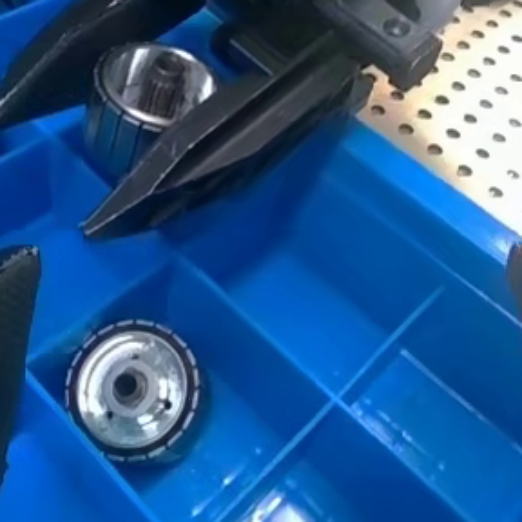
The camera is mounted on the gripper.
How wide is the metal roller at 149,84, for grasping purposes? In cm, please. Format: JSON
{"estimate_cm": 3.5}

